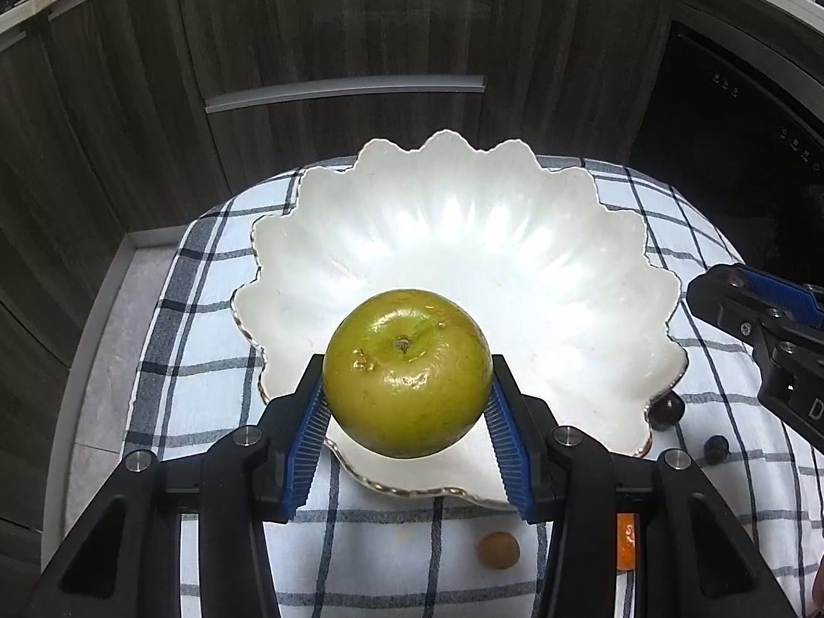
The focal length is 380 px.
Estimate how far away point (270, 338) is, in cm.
20.6
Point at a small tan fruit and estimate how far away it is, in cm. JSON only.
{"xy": [497, 550], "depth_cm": 15.7}
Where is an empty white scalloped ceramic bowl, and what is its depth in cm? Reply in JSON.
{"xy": [536, 254], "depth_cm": 30.4}
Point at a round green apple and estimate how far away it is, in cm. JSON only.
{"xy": [407, 373], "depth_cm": 8.7}
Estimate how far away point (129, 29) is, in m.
0.507
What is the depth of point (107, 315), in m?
0.800
